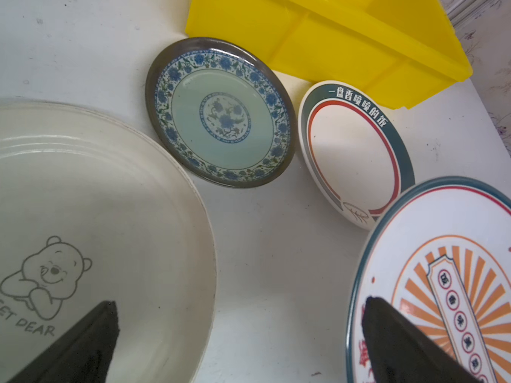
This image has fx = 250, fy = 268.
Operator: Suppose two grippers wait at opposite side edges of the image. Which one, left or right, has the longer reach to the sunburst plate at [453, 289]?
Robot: Left.
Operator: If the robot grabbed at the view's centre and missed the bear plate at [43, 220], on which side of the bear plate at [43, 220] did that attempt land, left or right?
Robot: Right.
